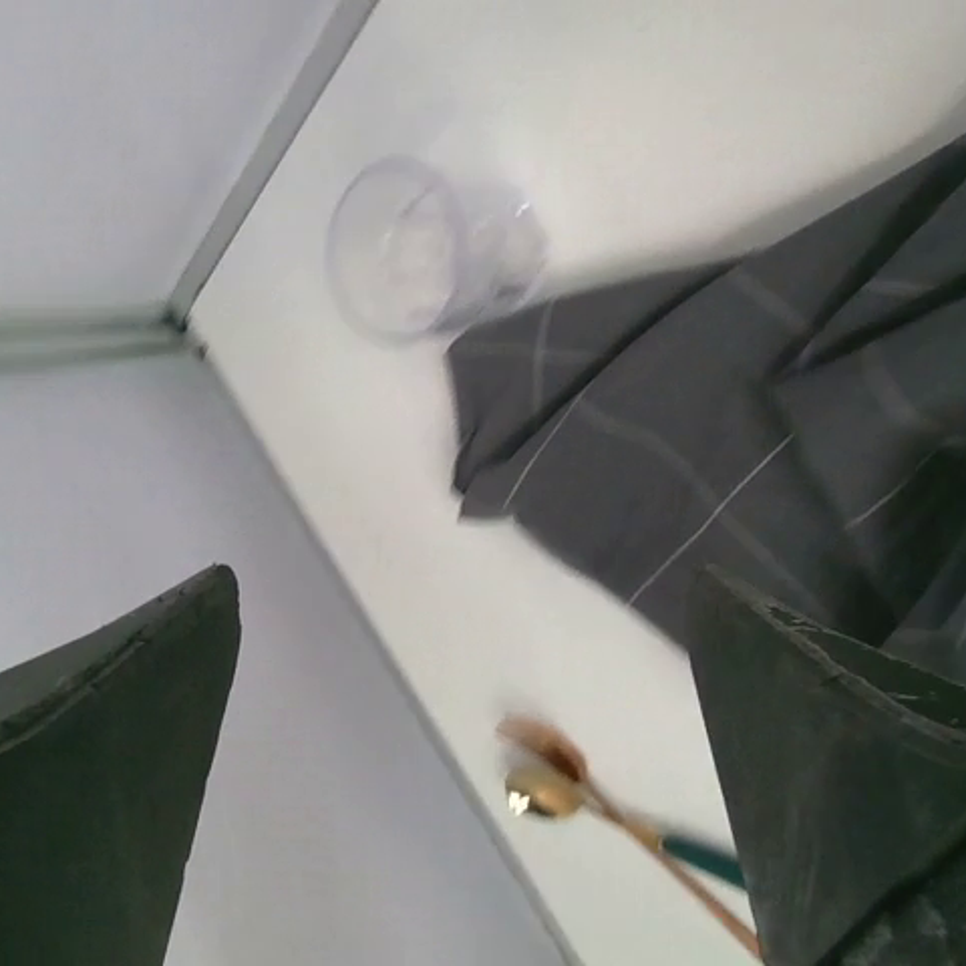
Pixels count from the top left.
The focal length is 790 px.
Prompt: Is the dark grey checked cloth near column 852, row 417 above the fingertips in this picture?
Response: yes

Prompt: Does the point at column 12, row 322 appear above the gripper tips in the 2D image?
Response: yes

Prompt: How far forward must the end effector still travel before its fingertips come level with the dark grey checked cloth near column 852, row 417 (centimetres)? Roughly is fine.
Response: ~15 centimeters

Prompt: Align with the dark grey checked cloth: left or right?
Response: right

